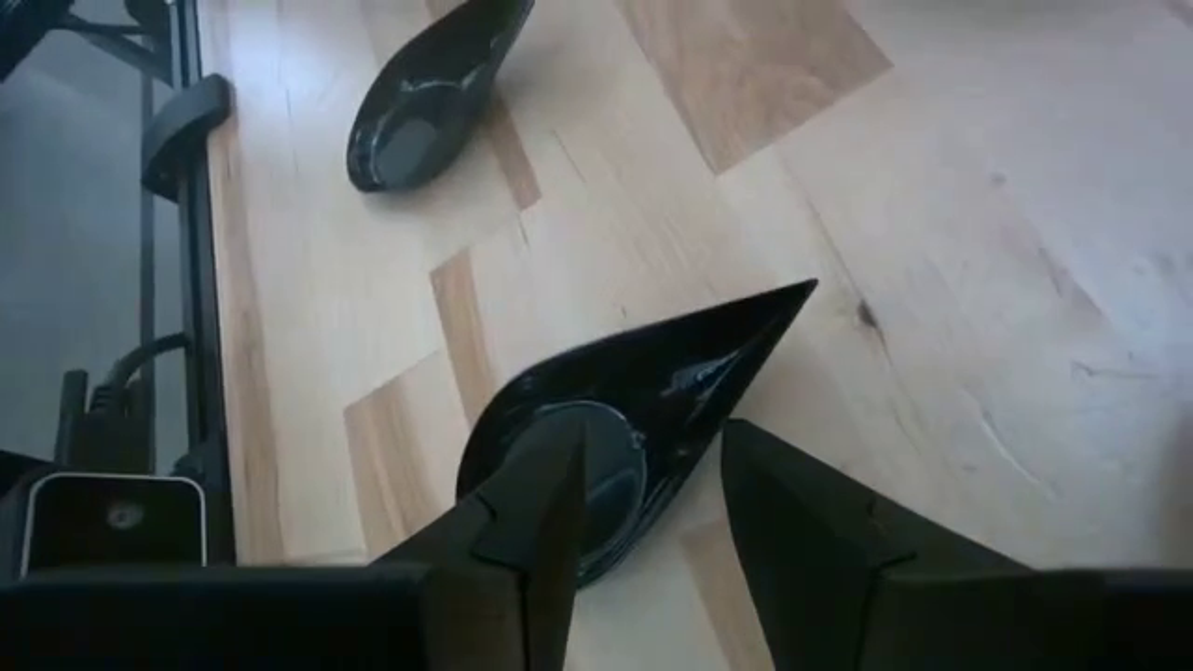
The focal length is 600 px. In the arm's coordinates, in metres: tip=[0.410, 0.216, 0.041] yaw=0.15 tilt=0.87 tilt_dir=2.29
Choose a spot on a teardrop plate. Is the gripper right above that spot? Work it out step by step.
Teardrop plate: at (634, 420)
Spot straight below the gripper: (689, 452)
Gap right in the image ≈ -0.012 m
Gap up in the image ≈ 0.008 m
Image right, in the arm's axes = (cos(yaw), sin(yaw)) = (cos(0.15), sin(0.15)) = (0.989, 0.149)
Image up, in the arm's axes = (-sin(yaw), cos(yaw)) = (-0.149, 0.989)
Move = gap right × image right + gap up × image up = -0.012 × (0.989, 0.149) + 0.008 × (-0.149, 0.989) = (-0.013, 0.006) m
Target = tip + move = (0.410, 0.216) + (-0.013, 0.006) = (0.397, 0.222) m
Distance to move = √((-0.013)² + 0.006²) = 0.014 m
Lined up (within 0.02 m)? 0.014 < 0.02, so yes
